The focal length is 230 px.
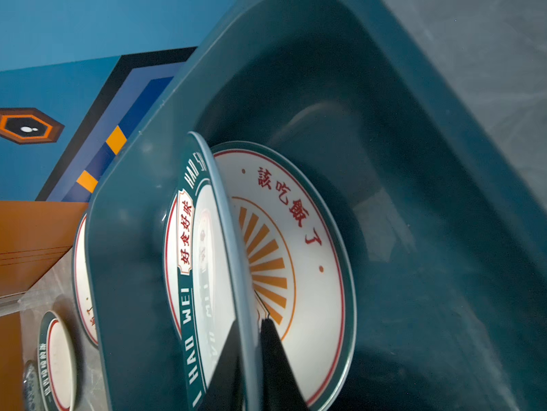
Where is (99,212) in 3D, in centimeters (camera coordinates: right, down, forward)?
(-14.8, 0.6, 18.2)

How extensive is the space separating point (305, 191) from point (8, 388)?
92.2 cm

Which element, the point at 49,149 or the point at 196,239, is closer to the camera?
the point at 196,239

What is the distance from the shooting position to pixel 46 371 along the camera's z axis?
415mm

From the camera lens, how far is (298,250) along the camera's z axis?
0.14 m

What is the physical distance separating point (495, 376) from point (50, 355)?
642mm

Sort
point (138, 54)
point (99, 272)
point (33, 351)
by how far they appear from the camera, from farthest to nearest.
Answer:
point (33, 351) → point (99, 272) → point (138, 54)

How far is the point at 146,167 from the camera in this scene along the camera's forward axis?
6.68 inches

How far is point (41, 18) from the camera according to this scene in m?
0.11

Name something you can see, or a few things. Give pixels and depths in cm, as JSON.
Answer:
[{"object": "green-rimmed lettered plate", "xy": [205, 249], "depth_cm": 15.0}, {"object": "sunburst plate", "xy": [304, 249], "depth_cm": 14.0}]

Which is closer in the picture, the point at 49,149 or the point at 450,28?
the point at 450,28

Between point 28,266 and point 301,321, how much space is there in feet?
1.99

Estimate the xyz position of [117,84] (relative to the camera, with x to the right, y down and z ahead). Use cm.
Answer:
(-12.0, -8.8, 16.4)

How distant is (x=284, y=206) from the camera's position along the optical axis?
5.71 inches

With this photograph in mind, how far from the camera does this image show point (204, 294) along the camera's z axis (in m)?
0.16

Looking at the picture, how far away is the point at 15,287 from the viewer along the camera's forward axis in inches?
20.74

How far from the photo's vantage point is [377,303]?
13.8cm

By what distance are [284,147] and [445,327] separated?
128 mm
